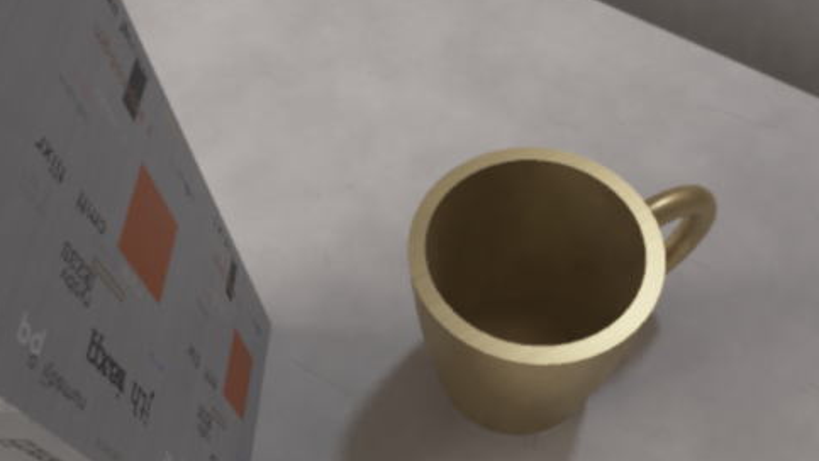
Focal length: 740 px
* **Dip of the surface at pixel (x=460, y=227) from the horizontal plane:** 87°
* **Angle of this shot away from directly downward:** 34°
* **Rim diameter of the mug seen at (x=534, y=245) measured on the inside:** 63 mm
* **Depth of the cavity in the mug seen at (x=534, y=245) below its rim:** 78 mm
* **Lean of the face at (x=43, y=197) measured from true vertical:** 0°
